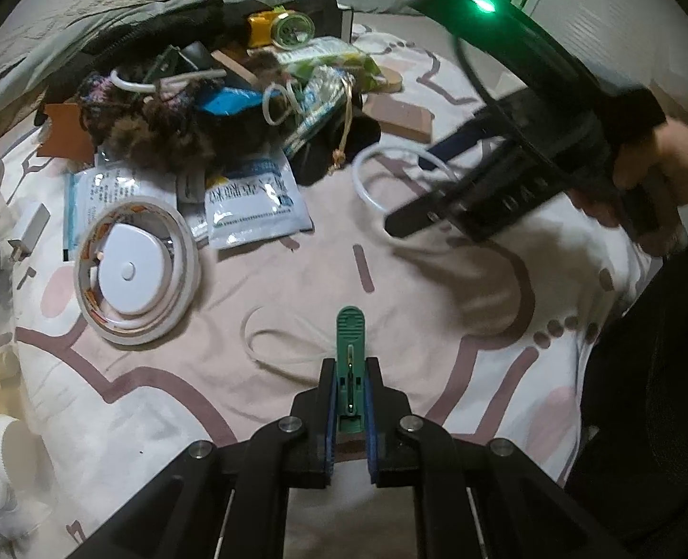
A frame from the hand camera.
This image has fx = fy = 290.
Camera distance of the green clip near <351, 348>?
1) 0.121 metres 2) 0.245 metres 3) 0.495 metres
1
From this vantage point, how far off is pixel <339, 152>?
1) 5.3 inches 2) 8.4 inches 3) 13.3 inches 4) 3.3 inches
2
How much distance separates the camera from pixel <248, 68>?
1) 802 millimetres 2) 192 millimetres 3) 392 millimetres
2
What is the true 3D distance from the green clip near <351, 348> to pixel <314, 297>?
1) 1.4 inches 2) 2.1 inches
2
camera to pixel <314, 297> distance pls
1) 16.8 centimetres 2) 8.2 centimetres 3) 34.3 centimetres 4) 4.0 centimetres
1
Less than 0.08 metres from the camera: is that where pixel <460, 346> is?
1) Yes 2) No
2
